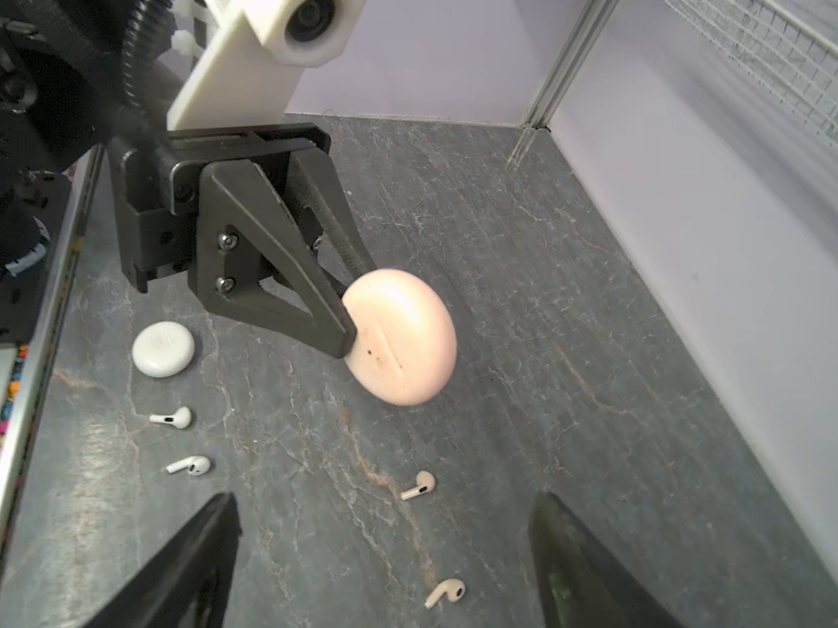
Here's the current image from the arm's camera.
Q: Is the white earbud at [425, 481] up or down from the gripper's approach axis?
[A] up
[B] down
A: B
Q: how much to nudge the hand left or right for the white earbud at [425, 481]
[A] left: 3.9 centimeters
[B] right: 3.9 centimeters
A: B
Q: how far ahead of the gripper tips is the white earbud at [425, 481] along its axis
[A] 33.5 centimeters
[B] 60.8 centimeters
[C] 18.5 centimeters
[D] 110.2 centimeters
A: C
